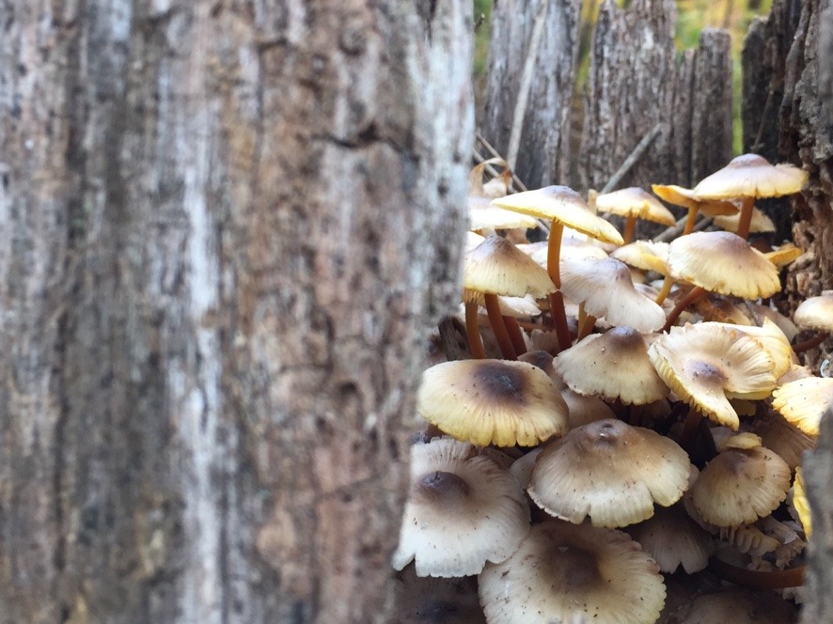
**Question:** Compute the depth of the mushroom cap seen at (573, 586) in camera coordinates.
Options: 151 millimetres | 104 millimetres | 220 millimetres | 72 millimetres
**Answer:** 220 millimetres

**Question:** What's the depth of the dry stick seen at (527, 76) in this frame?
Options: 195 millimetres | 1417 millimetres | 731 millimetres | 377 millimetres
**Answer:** 377 millimetres

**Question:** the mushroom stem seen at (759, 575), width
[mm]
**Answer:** 4 millimetres.

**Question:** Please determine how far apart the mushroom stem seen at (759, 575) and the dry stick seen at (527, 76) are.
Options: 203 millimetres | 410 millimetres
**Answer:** 203 millimetres

